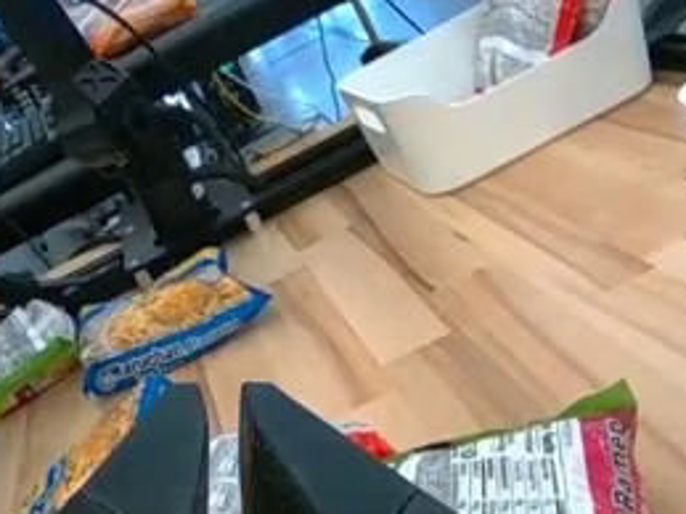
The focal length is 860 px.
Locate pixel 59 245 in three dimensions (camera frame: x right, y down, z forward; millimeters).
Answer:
(-329, -14, 961)

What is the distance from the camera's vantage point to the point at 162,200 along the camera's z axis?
725 mm

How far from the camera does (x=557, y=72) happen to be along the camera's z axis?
2.087 feet

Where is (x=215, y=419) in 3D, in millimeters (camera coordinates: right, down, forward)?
(-73, 93, 489)

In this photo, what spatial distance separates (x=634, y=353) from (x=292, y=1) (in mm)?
680

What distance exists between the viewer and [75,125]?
0.67m

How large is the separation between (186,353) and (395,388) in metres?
0.17

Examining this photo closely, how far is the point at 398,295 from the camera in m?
0.54

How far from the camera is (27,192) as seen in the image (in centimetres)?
97.0

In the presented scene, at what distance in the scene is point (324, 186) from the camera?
2.527 ft

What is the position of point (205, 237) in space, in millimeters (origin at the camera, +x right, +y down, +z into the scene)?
(-119, -17, 729)

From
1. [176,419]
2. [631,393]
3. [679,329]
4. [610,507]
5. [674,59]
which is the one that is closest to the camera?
[176,419]

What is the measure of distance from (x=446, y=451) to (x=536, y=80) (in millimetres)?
374

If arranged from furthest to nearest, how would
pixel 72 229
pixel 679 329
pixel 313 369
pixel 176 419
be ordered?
pixel 72 229 → pixel 313 369 → pixel 679 329 → pixel 176 419

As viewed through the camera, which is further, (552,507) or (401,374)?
(401,374)

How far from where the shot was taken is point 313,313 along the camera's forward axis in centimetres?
56.0

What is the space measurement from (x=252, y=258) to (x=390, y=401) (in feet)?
0.92

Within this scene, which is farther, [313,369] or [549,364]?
[313,369]

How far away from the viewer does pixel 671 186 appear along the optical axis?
1.745 ft

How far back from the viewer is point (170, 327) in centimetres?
58.0

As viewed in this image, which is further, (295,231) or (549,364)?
(295,231)

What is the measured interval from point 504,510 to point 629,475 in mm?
41

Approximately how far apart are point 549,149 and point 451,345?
9.10 inches
